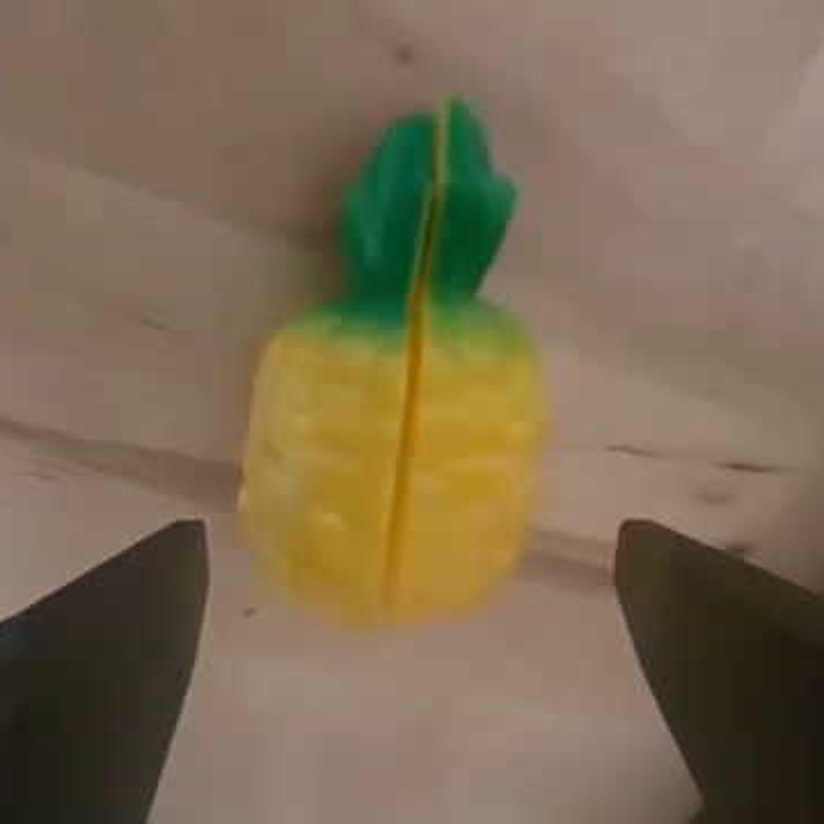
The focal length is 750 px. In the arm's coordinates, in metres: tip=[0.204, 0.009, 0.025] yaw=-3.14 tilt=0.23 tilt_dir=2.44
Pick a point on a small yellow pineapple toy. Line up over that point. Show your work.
Small yellow pineapple toy: pixel (397, 397)
Where the gripper would land: (422, 536)
Gap right in the picture ≈ -0.004 m
Gap up in the picture ≈ 0.021 m
Picture right, in the arm's axes = (cos(yaw), sin(yaw)) = (cos(-3.14), sin(-3.14)) = (-1.000, -0.002)
Picture up, in the arm's axes = (-sin(yaw), cos(yaw)) = (0.002, -1.000)
Move = gap right * picture right + gap up * picture up = -0.004 * (-1.000, -0.002) + 0.021 * (0.002, -1.000) = (0.004, -0.021) m
Goal = tip + move = (0.204, 0.009) + (0.004, -0.021) = (0.208, -0.012) m
Distance to move = sqrt(0.004^2 + (-0.021)^2) = 0.021 m
Lined up before moving (within 0.02 m)? 0.021 >= 0.02, so no
